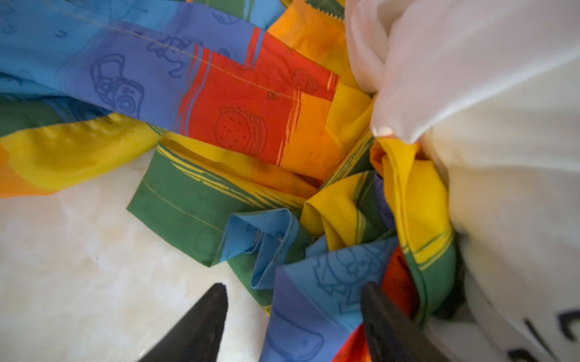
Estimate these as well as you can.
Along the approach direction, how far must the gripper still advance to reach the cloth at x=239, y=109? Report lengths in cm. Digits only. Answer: 6.4
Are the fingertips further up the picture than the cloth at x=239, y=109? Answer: no
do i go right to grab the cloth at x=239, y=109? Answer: no
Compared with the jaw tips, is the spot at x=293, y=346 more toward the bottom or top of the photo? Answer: bottom
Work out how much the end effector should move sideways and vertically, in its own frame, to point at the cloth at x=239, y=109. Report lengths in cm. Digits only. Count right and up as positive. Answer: [-3.0, 6.8]
